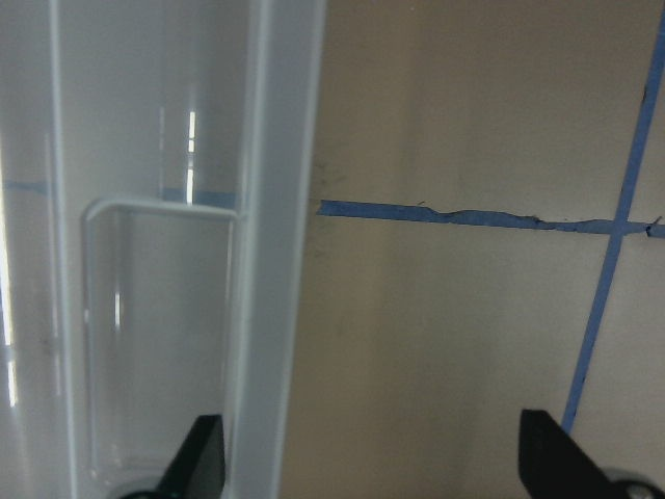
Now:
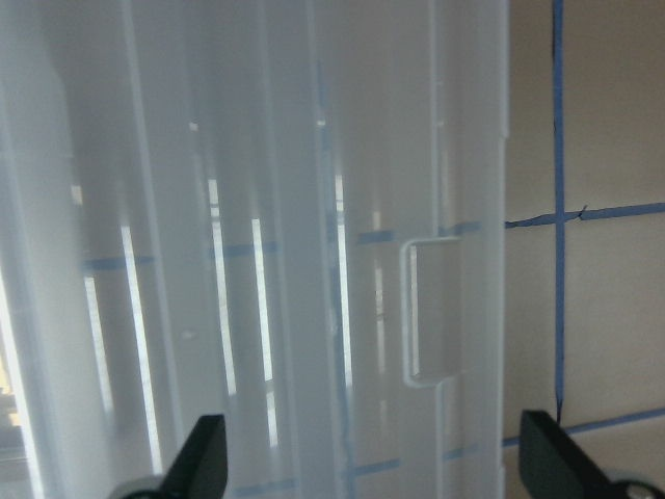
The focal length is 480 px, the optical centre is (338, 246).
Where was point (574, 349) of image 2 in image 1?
[592, 405]
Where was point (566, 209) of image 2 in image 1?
[631, 217]
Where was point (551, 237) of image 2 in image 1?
[599, 252]
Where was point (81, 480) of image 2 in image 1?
out of view
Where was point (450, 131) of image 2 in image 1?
[486, 71]
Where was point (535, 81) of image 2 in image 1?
[632, 17]
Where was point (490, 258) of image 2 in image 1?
[507, 266]
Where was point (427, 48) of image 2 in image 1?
out of view
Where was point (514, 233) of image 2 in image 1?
[548, 238]
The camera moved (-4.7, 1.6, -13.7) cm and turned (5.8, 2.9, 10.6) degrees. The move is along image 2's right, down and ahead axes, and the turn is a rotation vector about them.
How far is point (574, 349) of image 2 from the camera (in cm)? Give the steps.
In image 1: (592, 405)
Lens distortion: small
Without the rotation = (592, 405) rotated by (-5.8, -2.9, -10.6) degrees = (599, 407)
Disparity in y = 407 - 349 = 58 px
Pixels from centre = 407 - 246 = 161 px
Depth = (focal length * move down - pixels from centre * move ahead) / disparity = (480 * 1.6 - 161 * (-13.7)) / 58 = (768 - (-2205.7)) / 58 = 2973.7 / 58 = 51.3 cm
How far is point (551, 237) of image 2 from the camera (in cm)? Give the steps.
In image 1: (599, 252)
Lens distortion: small
Without the rotation = (599, 252) rotated by (-5.8, -2.9, -10.6) degrees = (570, 255)
Disparity in x = 570 - 551 = 19 px
Pixels from centre = 570 - 338 = 232 px
Depth = (focal length * move right - pixels from centre * move ahead) / disparity = (480 * (-4.7) - 232 * (-13.7)) / 19 = (-2256 - (-3178.4)) / 19 = 922.4 / 19 = 48.5 cm
